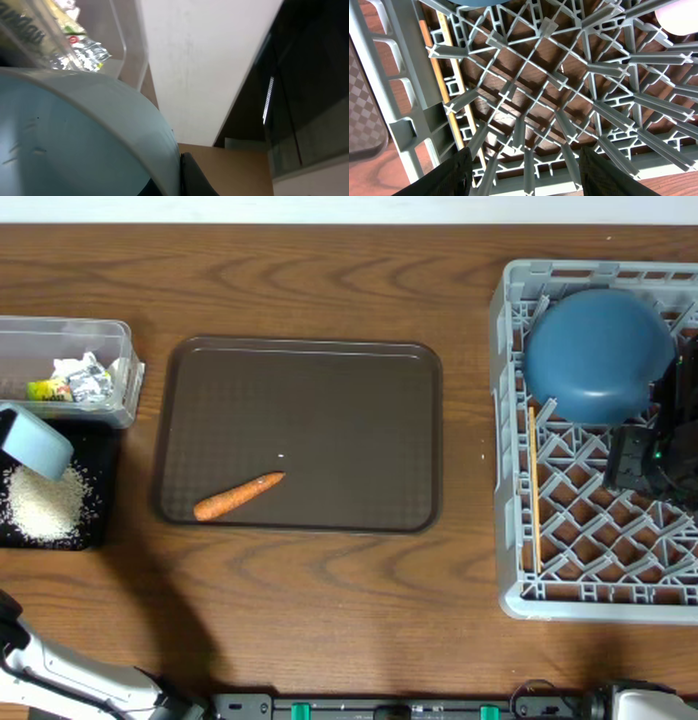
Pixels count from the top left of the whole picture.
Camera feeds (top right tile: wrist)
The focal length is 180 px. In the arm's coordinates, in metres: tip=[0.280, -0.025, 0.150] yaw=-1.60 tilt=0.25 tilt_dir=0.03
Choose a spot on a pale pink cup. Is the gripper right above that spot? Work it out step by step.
Pale pink cup: at (681, 15)
Spot straight below the gripper: (524, 101)
Offset right in the image ≈ 0.166 m
Offset up in the image ≈ 0.104 m
Image right, in the arm's axes = (cos(yaw), sin(yaw)) = (cos(-1.60), sin(-1.60)) = (-0.029, -1.000)
Image up, in the arm's axes = (-sin(yaw), cos(yaw)) = (1.000, -0.029)
Move = offset right × image right + offset up × image up = 0.166 × (-0.029, -1.000) + 0.104 × (1.000, -0.029) = (0.099, -0.169) m
New position = tip + move = (0.280, -0.025) + (0.099, -0.169) = (0.379, -0.194) m
Length of the move = √(0.099² + (-0.169)²) = 0.196 m
Lined up (within 0.02 m)? 0.196 ≥ 0.02, so no
